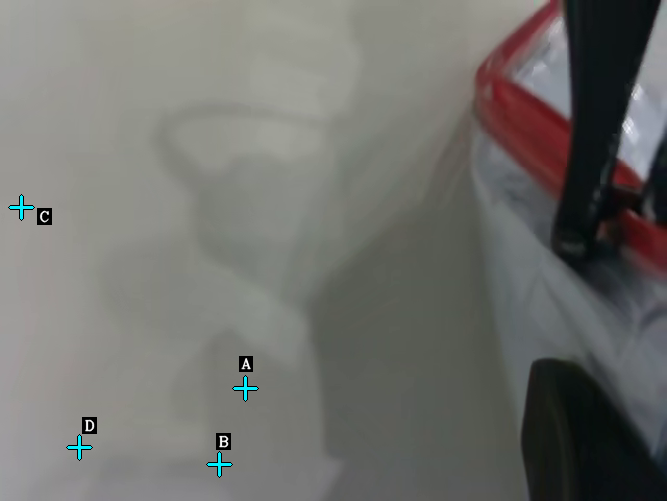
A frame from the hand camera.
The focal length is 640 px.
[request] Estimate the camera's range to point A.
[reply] 8.1 in.
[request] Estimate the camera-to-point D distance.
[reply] 7.2 in.
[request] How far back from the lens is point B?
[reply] 7.5 in.
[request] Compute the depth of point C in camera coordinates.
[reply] 8.7 in.
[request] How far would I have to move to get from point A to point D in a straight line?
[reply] 2.0 in.
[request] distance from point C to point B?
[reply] 4.4 in.
